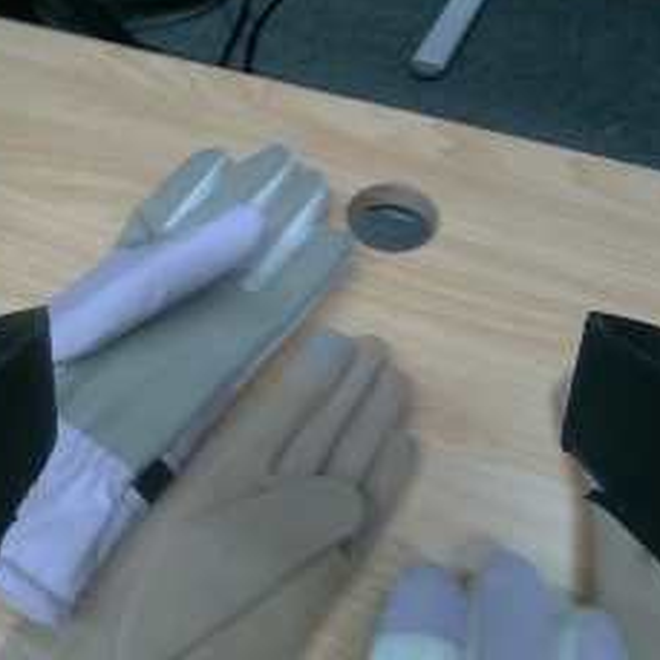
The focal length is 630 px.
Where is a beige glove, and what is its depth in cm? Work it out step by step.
Pixel: (229, 572)
Opposite edges: (176, 484), (313, 624)
Apparent size = sqrt((313 - 176)^2 + (624 - 484)^2) = 196 px
Actual size ≈ 7.5 cm
Depth = focal length * actual size / apparent size = 630 * 7.5 / 196 = 24.1 cm
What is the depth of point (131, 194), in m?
0.367
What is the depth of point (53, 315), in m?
0.274
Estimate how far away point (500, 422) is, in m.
0.274
